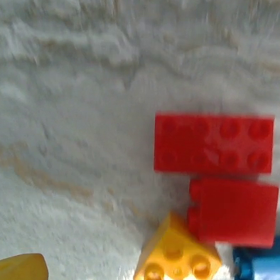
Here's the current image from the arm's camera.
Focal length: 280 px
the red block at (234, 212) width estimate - 4 cm.
